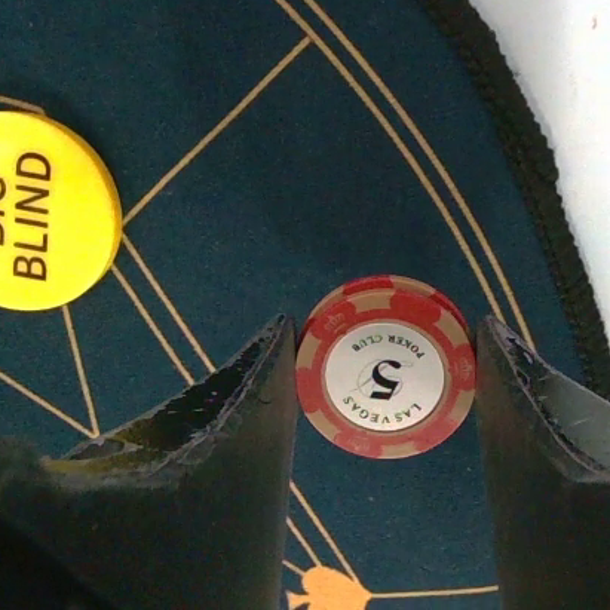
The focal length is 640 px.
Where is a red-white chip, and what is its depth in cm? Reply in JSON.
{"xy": [386, 361], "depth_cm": 13.4}
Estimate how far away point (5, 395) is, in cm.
17.5
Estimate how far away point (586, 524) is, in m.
0.063
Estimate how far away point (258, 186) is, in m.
0.160
